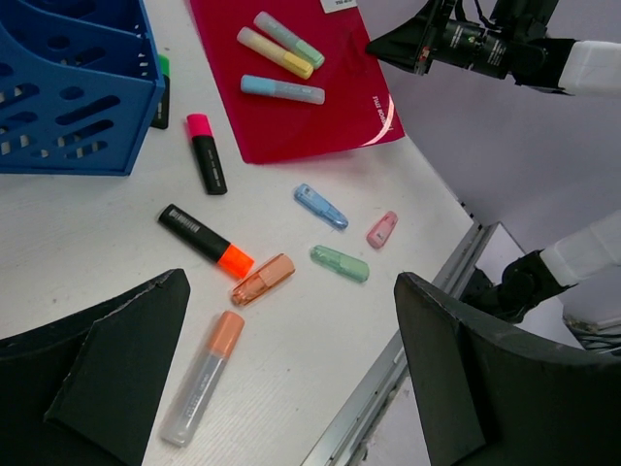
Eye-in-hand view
Sweeping across the image from its left edge, which of the orange-capped marker at (186, 413) or the pink marker at (378, 237) would the gripper draw level with first?
1. the orange-capped marker
2. the pink marker
=> 1.
If the camera may only move in a straight line, which of the orange-capped marker at (186, 413) or the pink marker at (378, 237) is the shorter trip to bump?
1. the orange-capped marker
2. the pink marker
=> 1.
Would turning the camera to the left make the orange-capped marker at (186, 413) drift toward the edge of the frame?
1. yes
2. no
=> 2.
Cutting a taut straight cable from the camera to each object, which object, the blue marker at (305, 194) or the orange-capped marker at (186, 413), gets the longer cable?
1. the orange-capped marker
2. the blue marker
=> 2.
In top-left-origin pixel coordinates, is the y of the orange-capped marker at (186, 413) minus the y of the blue marker at (305, 194) positive or negative?
1. negative
2. positive
=> 2.
